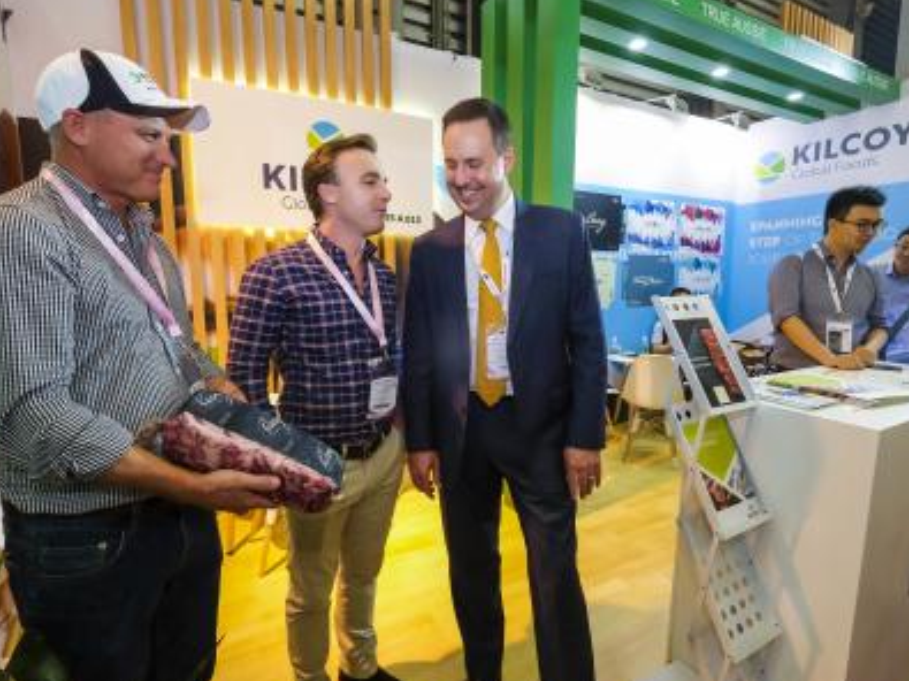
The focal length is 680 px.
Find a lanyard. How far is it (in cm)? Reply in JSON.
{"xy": [120, 256], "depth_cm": 114.3}
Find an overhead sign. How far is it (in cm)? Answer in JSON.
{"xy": [281, 148], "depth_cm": 297.1}
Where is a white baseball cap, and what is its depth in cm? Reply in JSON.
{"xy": [109, 90], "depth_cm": 109.2}
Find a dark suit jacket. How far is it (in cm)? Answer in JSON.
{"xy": [532, 337], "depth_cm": 153.0}
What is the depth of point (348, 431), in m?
1.608
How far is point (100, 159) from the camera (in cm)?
112.7
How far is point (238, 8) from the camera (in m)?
2.900
